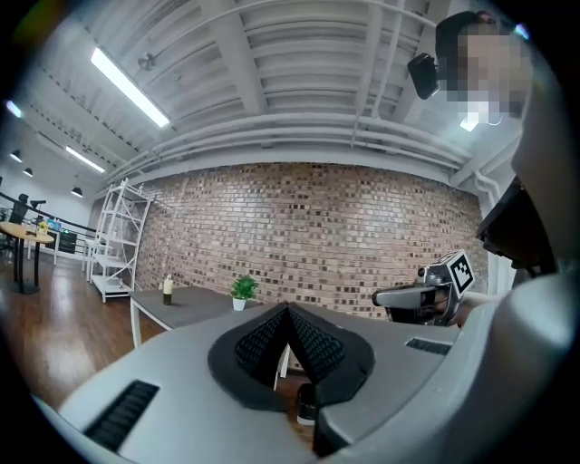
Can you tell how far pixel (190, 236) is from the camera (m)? 1.5 m.
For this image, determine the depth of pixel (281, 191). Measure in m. 1.5 m.
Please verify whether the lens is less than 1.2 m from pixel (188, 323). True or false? True.
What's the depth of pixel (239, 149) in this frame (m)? 1.7 m.
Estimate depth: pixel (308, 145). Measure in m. 1.6 m.
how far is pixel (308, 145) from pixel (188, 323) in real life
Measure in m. 2.1 m.
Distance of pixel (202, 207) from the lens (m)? 1.6 m.
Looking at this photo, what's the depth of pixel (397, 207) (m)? 1.3 m.
